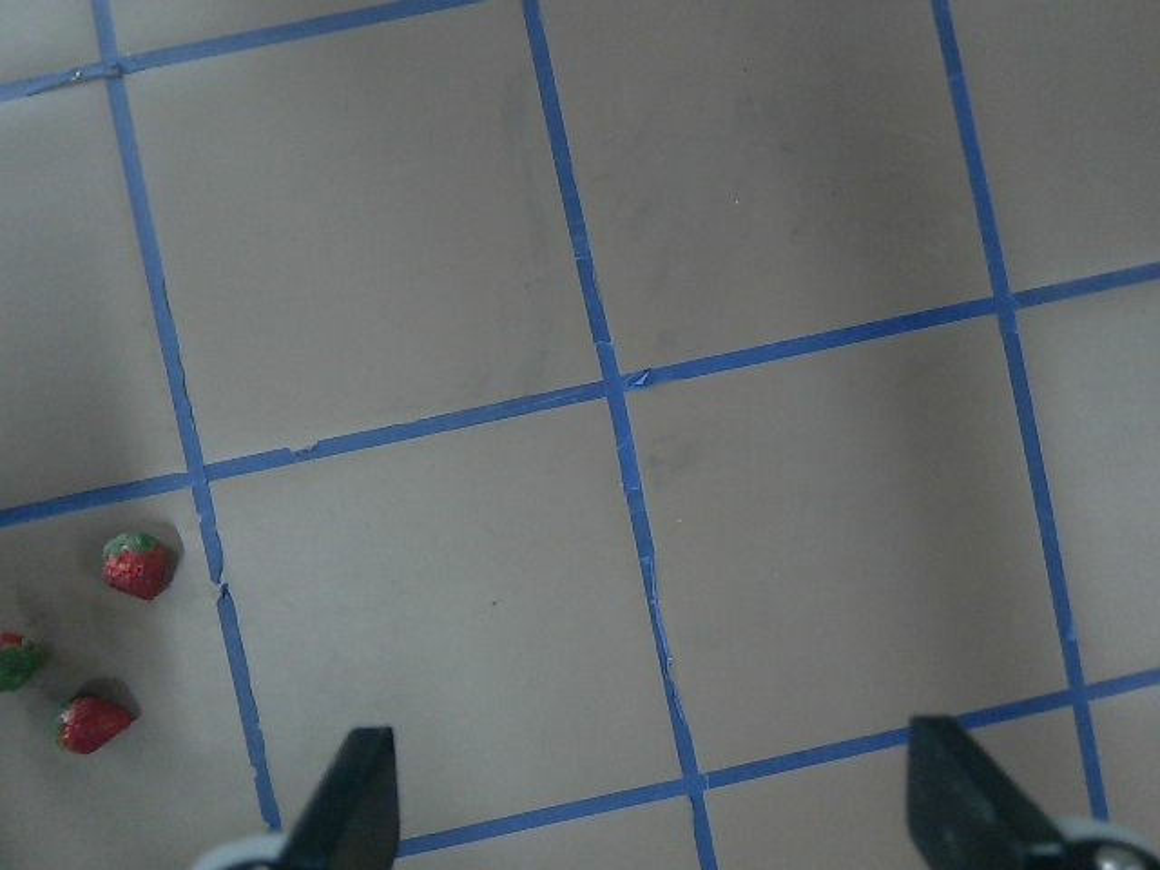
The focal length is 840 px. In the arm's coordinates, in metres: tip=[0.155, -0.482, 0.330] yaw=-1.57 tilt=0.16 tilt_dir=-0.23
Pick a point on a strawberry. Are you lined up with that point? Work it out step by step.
Strawberry: at (91, 720)
Going straight down, the gripper lands at: (590, 564)
Error right in the picture: about -0.275 m
Error up in the picture: about -0.077 m
Picture right, in the arm's axes = (cos(yaw), sin(yaw)) = (cos(-1.57), sin(-1.57)) = (0.001, -1.000)
Picture up, in the arm's axes = (-sin(yaw), cos(yaw)) = (1.000, 0.001)
Move = error right * picture right + error up * picture up = -0.275 * (0.001, -1.000) + (-0.077) * (1.000, 0.001) = (-0.077, 0.275) m
Goal = tip + move = (0.155, -0.482) + (-0.077, 0.275) = (0.078, -0.207) m
Distance to move = sqrt((-0.077)^2 + 0.275^2) = 0.286 m
Lined up (within 0.02 m)? 0.286 >= 0.02, so no
